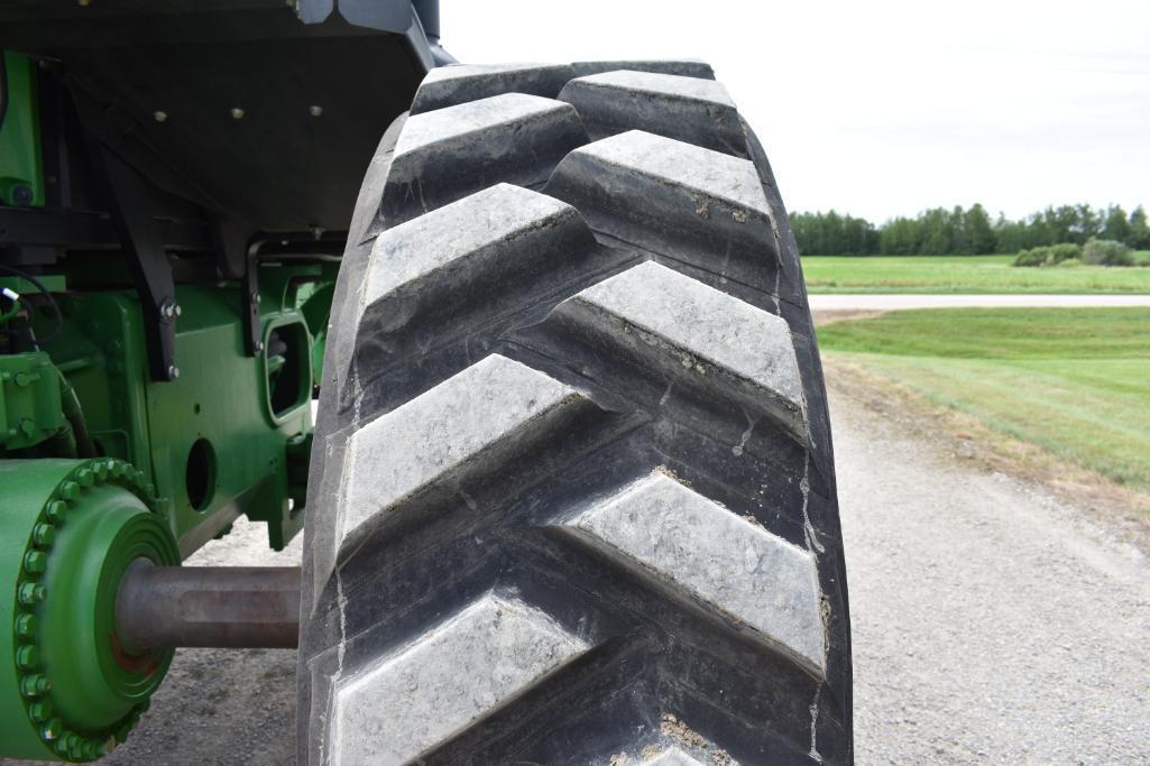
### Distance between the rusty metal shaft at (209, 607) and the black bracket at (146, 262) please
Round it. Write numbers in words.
seventy-six centimetres

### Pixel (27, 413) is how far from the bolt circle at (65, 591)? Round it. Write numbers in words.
thirty centimetres

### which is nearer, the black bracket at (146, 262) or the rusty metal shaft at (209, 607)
the rusty metal shaft

